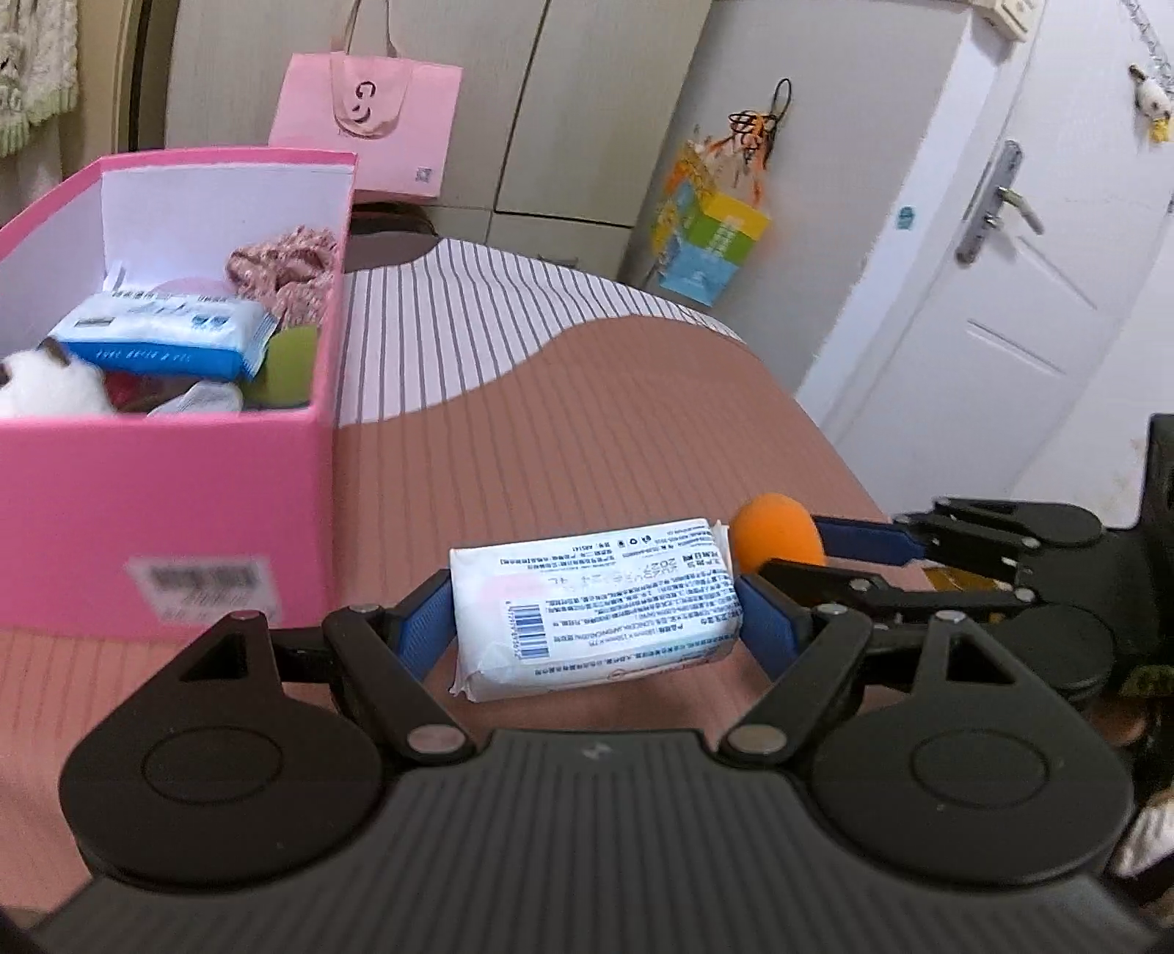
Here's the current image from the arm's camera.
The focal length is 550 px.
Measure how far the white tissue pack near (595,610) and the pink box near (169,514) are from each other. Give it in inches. 4.7 inches
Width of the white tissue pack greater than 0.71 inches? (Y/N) Y
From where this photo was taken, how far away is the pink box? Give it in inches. 4.5 inches
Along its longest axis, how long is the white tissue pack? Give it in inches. 2.9 inches
